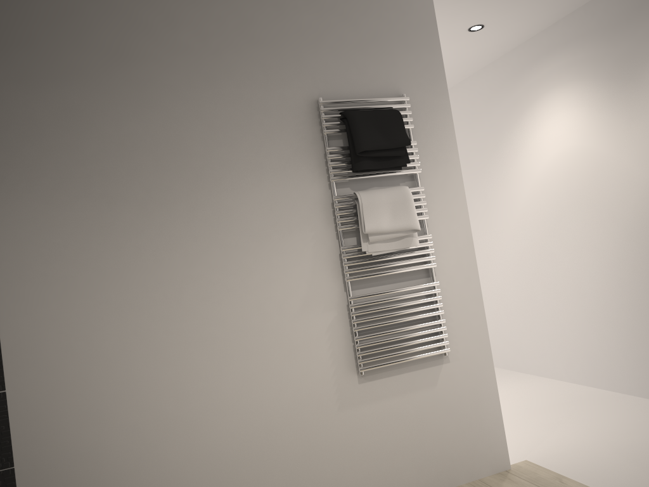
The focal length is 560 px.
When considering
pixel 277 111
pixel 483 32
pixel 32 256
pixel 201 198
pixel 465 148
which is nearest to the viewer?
pixel 32 256

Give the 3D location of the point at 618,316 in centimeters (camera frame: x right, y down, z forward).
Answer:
(191, 60, 366)

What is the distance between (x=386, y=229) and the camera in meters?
2.57

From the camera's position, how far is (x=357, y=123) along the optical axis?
2559 mm

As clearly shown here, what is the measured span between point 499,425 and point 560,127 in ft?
7.14

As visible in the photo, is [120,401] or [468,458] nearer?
[120,401]

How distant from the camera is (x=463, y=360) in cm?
275

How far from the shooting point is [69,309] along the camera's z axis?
2.20m

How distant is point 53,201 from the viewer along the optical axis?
222cm

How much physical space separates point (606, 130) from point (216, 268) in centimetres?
266

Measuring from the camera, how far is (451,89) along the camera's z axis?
5.10 meters

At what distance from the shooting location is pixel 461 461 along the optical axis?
2.68 m

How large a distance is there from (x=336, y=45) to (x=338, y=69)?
120mm

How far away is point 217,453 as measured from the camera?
2.32m

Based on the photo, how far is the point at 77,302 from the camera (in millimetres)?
2207

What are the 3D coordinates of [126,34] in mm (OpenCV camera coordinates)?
(-840, -807, 2382)

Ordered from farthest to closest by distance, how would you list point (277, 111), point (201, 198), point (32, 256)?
point (277, 111)
point (201, 198)
point (32, 256)

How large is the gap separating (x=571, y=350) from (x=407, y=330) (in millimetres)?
2069

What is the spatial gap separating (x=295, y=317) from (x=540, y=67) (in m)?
2.76

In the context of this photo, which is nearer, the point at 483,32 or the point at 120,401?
the point at 120,401

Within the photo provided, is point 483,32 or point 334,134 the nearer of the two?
point 334,134

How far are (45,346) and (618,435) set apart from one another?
2.84m

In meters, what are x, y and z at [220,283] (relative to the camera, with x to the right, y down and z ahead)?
(-0.45, 0.25, 2.40)
